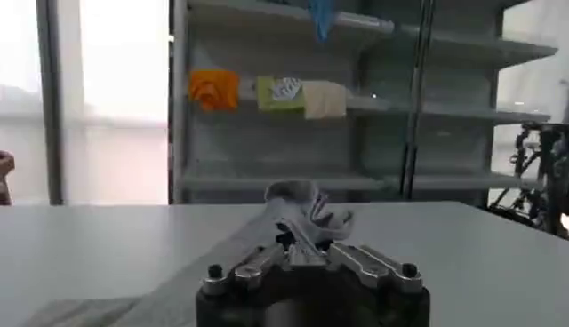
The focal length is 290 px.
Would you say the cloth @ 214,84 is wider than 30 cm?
No

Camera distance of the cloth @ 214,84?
1.098 m

